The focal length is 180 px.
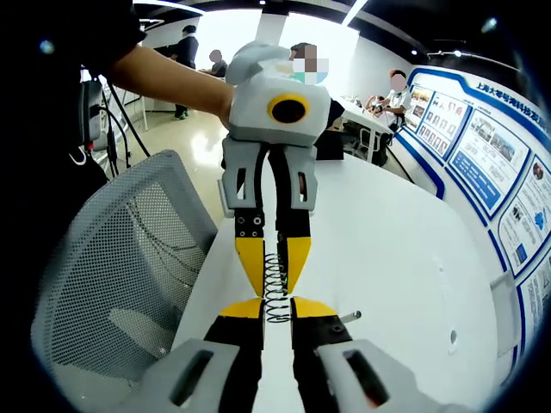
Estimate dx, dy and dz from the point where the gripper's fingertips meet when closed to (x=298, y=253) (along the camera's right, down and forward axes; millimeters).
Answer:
(12, -30, 16)

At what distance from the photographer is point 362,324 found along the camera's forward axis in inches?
9.27

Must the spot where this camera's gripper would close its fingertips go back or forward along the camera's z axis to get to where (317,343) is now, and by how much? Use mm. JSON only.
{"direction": "back", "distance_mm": 67}

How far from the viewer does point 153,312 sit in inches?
7.52

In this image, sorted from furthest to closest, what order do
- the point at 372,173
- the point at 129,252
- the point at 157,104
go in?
1. the point at 157,104
2. the point at 372,173
3. the point at 129,252

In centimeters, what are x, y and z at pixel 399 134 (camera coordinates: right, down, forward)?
(270.8, -175.7, 312.3)

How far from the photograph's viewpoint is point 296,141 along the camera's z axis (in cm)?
14.7

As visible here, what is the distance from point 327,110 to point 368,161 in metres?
2.285

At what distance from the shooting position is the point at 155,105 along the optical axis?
259.1 cm

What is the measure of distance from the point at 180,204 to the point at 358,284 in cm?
32.8

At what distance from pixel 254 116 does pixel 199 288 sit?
0.234 meters

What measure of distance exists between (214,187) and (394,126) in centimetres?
235.9

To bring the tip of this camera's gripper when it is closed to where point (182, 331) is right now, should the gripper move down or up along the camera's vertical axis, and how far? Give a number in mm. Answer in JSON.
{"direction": "down", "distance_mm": 97}

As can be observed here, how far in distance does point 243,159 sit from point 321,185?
363mm

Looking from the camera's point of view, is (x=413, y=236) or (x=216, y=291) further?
(x=413, y=236)

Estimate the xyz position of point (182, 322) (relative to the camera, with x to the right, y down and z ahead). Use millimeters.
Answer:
(-131, 148, 189)

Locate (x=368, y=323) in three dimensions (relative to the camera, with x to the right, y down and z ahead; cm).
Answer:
(15.2, 18.6, 23.8)

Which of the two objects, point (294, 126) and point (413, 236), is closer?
point (294, 126)

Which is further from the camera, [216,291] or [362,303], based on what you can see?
[362,303]

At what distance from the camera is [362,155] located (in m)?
2.275

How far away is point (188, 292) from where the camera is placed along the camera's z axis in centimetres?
25.1

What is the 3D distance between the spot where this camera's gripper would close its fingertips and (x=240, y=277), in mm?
152

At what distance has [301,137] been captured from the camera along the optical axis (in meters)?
0.141

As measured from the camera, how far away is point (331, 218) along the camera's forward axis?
392mm

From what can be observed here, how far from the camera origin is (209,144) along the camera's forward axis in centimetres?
202.8

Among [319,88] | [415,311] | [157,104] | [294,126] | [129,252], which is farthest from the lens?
[157,104]

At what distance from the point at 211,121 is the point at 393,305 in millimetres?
3129
